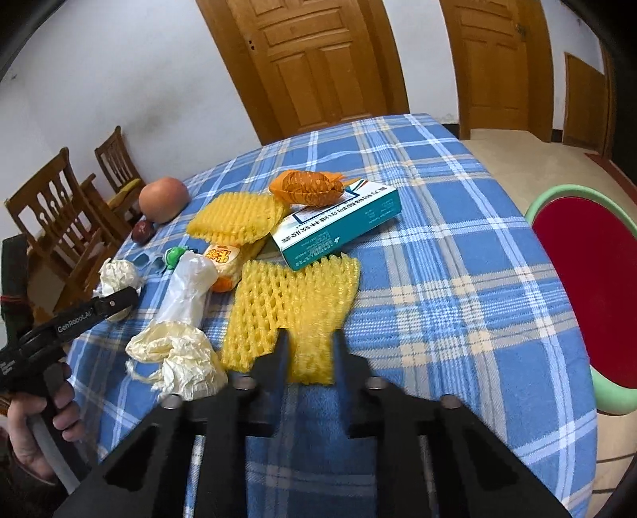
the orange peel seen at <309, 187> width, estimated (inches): 0.9
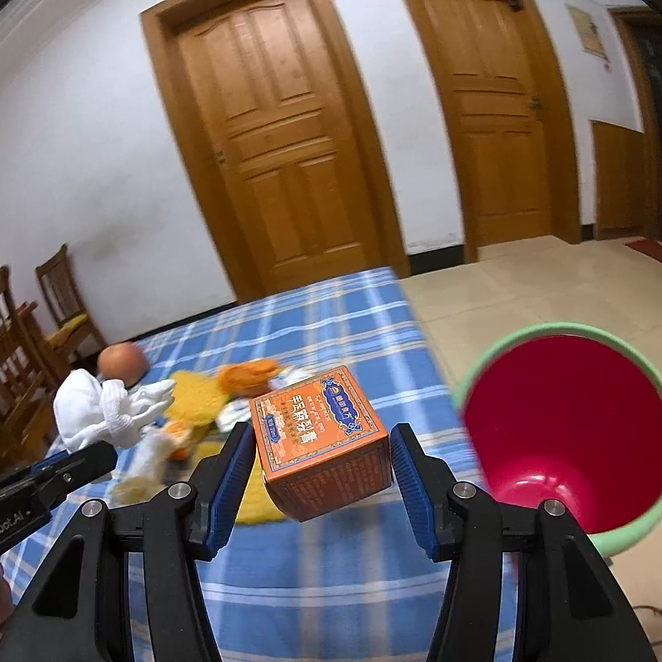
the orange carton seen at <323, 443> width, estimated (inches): 1.7
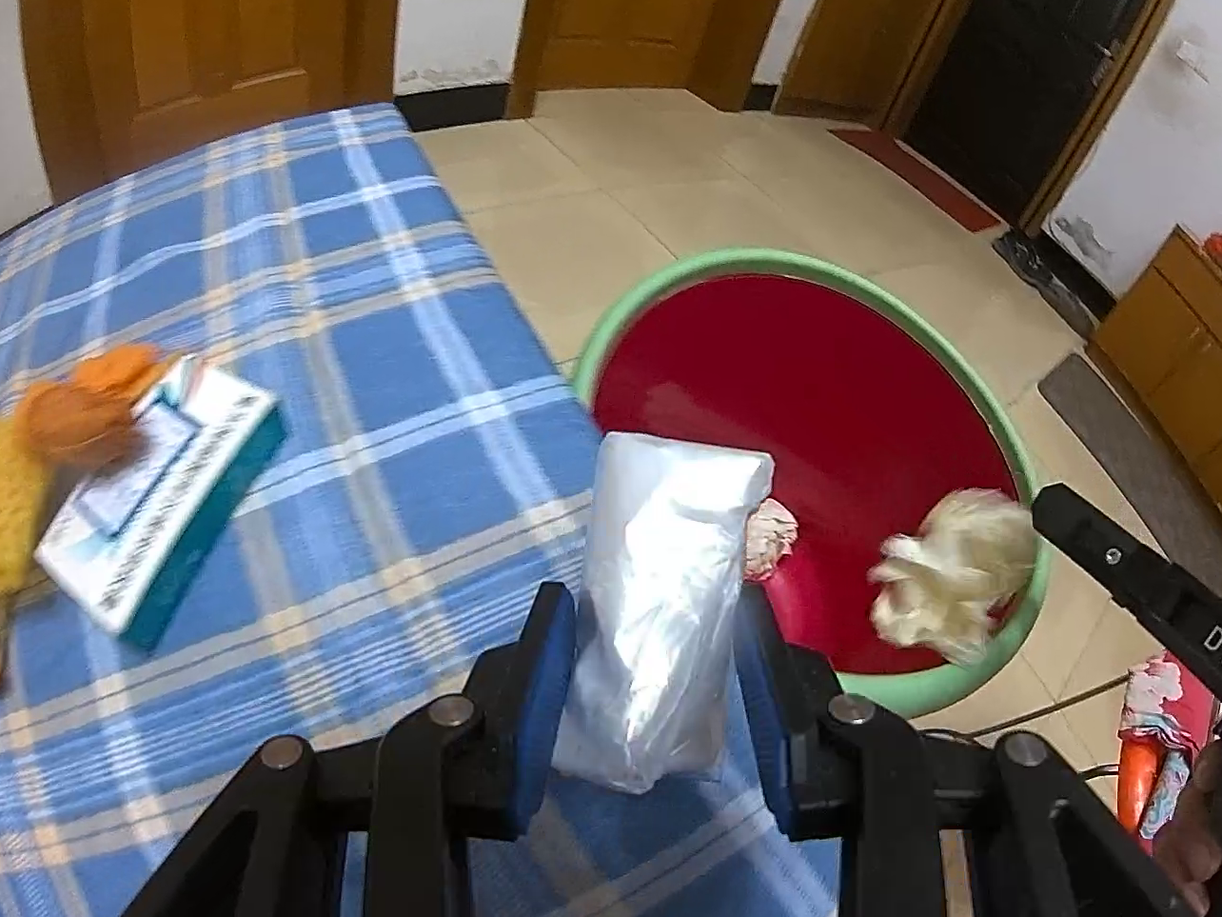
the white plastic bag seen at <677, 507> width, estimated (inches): 1.1
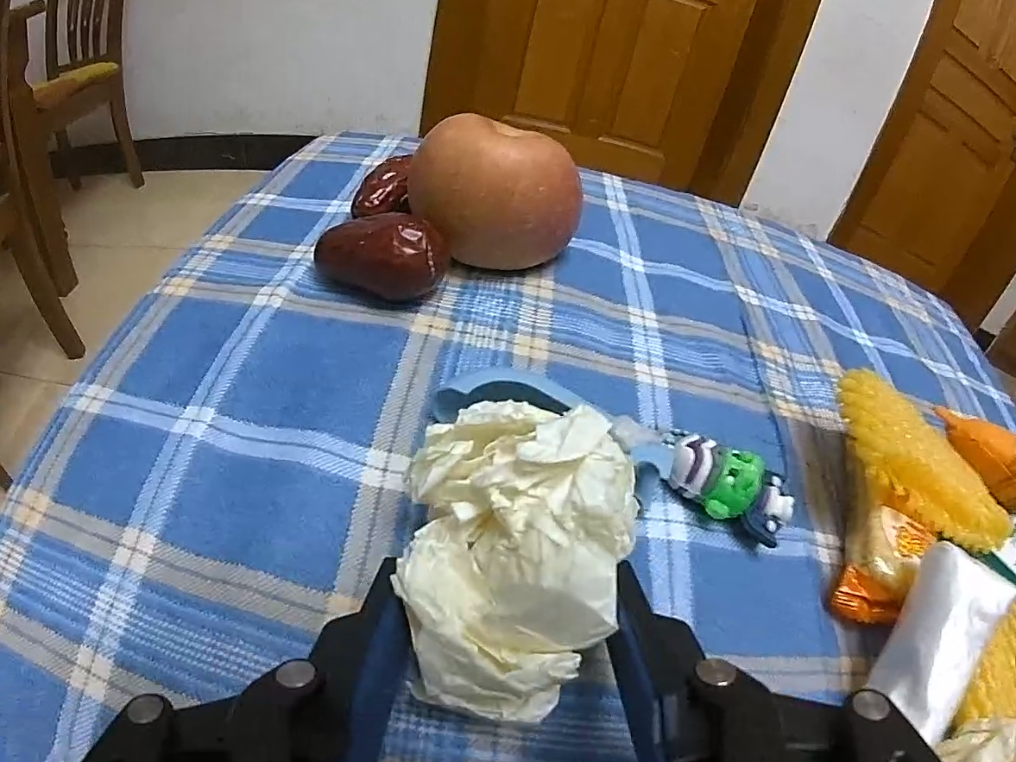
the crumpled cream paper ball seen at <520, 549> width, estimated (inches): 1.6
